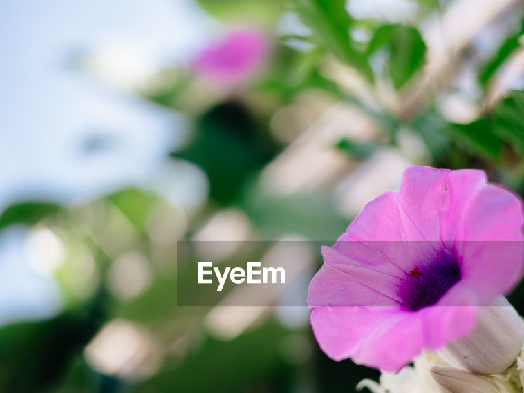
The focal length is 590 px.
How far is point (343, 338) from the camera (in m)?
0.14
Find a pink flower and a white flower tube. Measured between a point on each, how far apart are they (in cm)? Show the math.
Pink flower: at (417, 268), depth ≈ 14.6 cm
White flower tube: at (489, 340), depth ≈ 13.8 cm
Difference in the image plane ≈ 2.3 cm
Depth difference = 14.6 - 13.8 = 0.8 cm
Total distance = √(difference in the image plane² + depth difference²) = √(2.3² + 0.8²) = 2.4 cm
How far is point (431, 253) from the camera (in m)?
0.14
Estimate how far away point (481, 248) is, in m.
0.12
